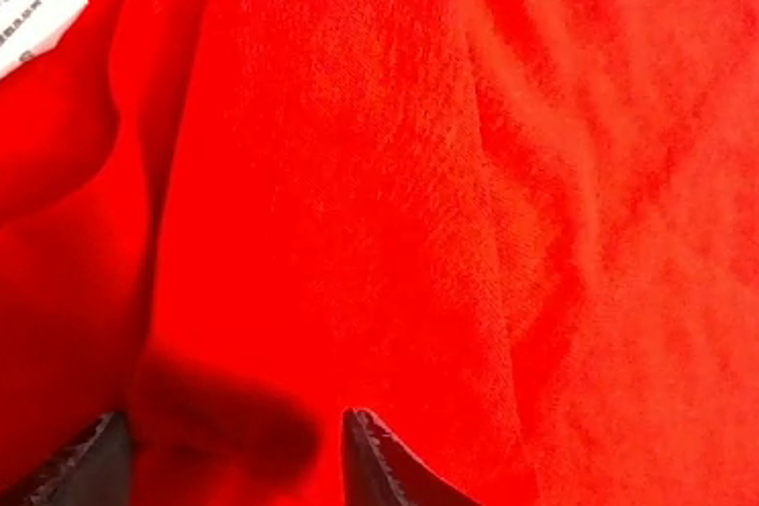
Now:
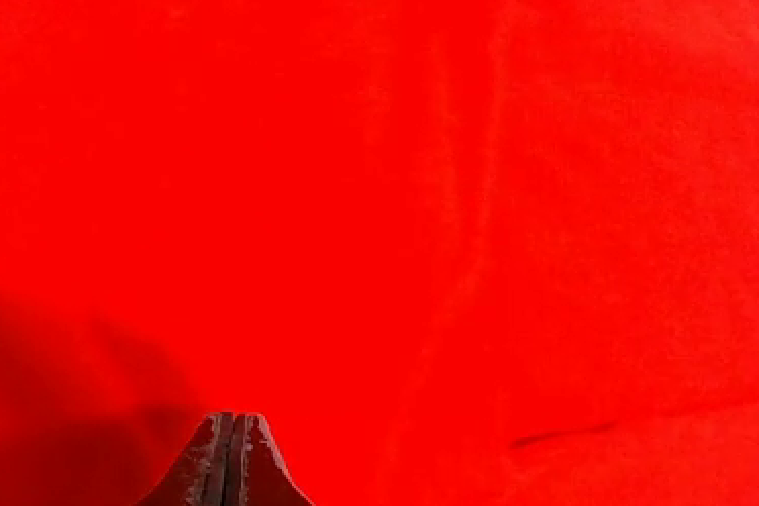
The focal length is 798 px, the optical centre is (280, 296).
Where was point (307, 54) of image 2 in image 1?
[571, 163]
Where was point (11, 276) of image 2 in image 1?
[299, 236]
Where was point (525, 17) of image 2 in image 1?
[727, 212]
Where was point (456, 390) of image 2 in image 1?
[554, 499]
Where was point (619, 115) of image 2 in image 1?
[758, 326]
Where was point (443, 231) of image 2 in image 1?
[601, 359]
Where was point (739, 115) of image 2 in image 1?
out of view
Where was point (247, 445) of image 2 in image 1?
on the gripper
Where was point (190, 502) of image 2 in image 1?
on the gripper
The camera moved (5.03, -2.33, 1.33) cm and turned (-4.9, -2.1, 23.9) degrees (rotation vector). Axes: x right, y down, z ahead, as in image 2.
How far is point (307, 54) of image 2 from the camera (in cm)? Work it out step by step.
Same point in image 1: (571, 163)
Lens distortion: small
Without the rotation = (571, 163) rotated by (4.9, 2.1, -23.9) degrees = (515, -26)
Shift in x = 515 - 307 = 208 px
Pixels from centre = 515 - 280 = 235 px
Depth = (focal length × move right - pixels from centre × move ahead) / shift = (798 × 5.03 - 235 × 1.33) / 208 = (4013.94 - 312.55) / 208 = 3701.39 / 208 = 17.8 cm
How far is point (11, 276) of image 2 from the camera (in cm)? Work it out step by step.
Same point in image 1: (299, 236)
Lens distortion: small
Without the rotation = (299, 236) rotated by (4.9, 2.1, -23.9) degrees = (287, 160)
Shift in x = 287 - 11 = 276 px
Pixels from centre = 287 - 280 = 7 px
Depth = (focal length × move right - pixels from centre × move ahead) / shift = (798 × 5.03 - 7 × 1.33) / 276 = (4013.94 - 9.31) / 276 = 4004.63 / 276 = 14.5 cm
